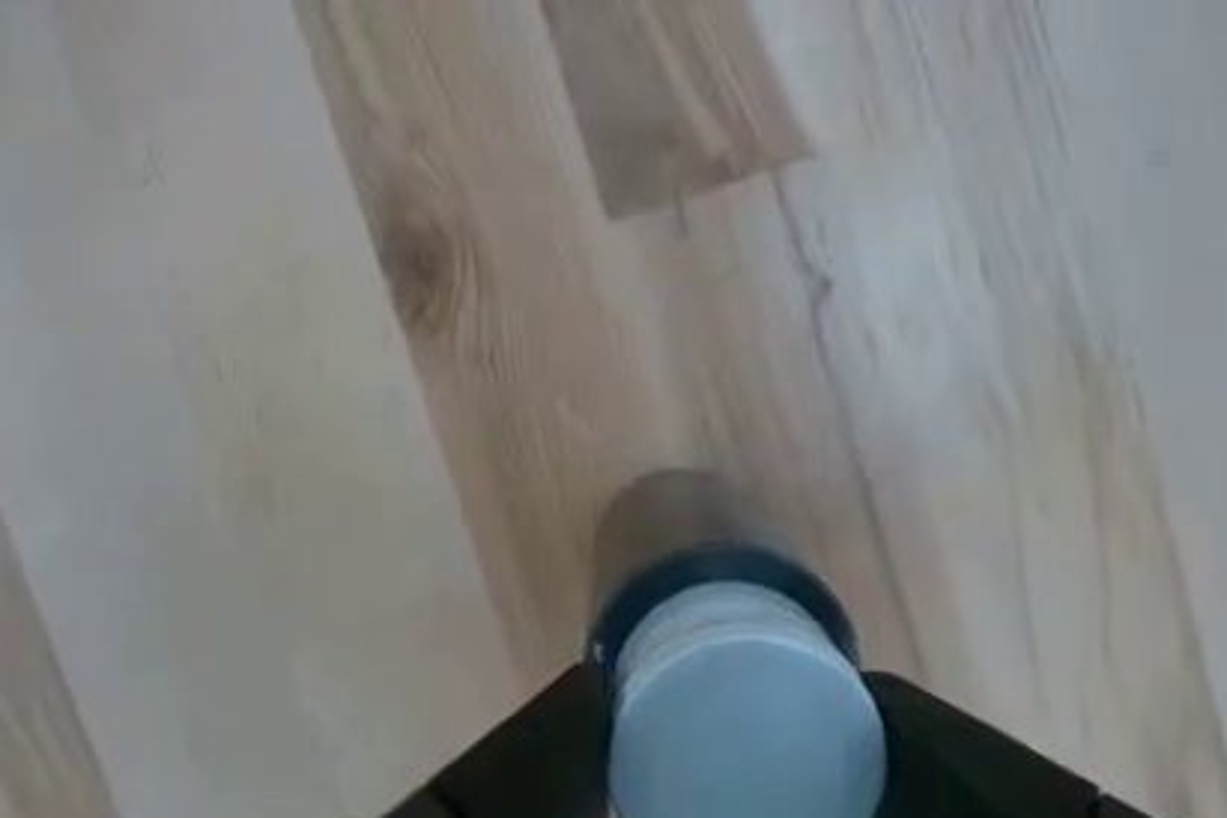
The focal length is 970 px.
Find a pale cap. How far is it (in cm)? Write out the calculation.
Location: (735, 741)
Edge pixels: (616, 732), (882, 732)
Apparent size = 882 - 616 = 266 px
Real size: about 2.5 cm
Distance from the camera = focal length * real size / apparent size = 970 * 2.5 / 266 = 9.1 cm
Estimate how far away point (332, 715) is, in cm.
19.5
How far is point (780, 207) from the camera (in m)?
0.182
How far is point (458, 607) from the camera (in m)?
0.192
